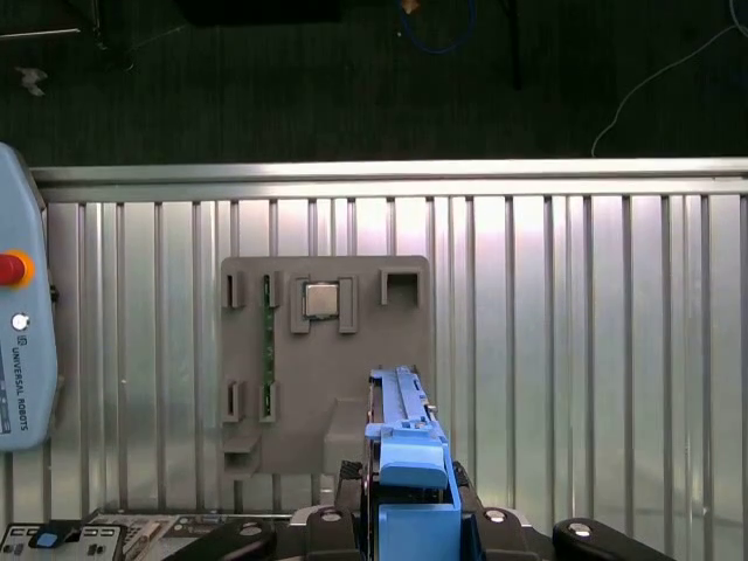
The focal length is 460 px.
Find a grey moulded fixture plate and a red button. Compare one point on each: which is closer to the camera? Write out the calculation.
Grey moulded fixture plate: at (333, 352), depth ≈ 45.9 cm
Red button: at (11, 270), depth ≈ 41.3 cm
Comparison: 41.3 < 45.9
Closer to the camera: red button
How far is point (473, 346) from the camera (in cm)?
46.7
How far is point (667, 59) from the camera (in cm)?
127.0
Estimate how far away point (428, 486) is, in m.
0.121
